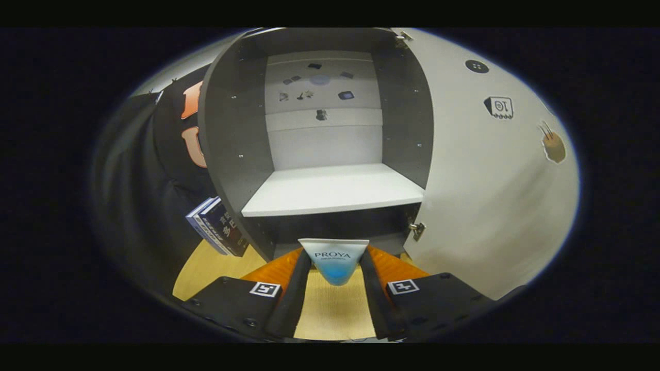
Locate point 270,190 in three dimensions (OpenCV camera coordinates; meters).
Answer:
(-0.158, -0.005, 0.402)

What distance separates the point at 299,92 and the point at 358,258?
55.2 cm

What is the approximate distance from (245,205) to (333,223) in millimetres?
333

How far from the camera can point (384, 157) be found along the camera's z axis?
0.556m

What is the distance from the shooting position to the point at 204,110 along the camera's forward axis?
16.6 cm

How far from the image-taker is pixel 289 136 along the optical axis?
51.0 centimetres

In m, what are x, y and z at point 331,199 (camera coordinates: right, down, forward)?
(-0.006, 0.018, 0.354)

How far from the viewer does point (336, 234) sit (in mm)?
526

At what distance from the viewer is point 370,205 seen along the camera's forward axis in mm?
335

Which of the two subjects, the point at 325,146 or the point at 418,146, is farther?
the point at 325,146

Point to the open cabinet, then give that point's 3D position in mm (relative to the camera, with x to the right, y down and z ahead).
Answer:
[221,129], at (-196, -125, 227)

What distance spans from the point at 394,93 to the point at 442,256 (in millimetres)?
475

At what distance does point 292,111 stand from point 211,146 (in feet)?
1.163

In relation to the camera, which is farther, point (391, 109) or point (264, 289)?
point (391, 109)

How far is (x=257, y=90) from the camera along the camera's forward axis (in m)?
0.371

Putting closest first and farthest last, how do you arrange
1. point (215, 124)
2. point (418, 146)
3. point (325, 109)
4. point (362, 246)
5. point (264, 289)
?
point (264, 289), point (362, 246), point (215, 124), point (418, 146), point (325, 109)

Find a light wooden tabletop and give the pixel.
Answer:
(205, 268)

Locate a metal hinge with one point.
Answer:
(416, 230)

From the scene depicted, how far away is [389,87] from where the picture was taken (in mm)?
384

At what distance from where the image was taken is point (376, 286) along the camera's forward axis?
82 mm

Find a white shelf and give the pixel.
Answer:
[330,190]
